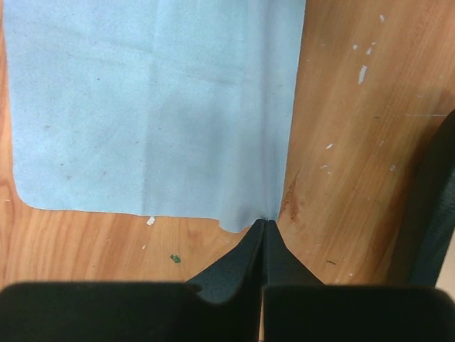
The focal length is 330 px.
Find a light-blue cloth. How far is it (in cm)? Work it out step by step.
Location: (152, 80)
Edge pixels: (11, 115), (291, 115)
Size in the image = 291 - 11 = 280 px
Actual size ≈ 11.9 cm
Distance = focal length · actual size / size in the image = 330 · 11.9 / 280 = 14.0 cm
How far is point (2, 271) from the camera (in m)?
0.155
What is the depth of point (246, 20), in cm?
14.3
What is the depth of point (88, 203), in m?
0.153
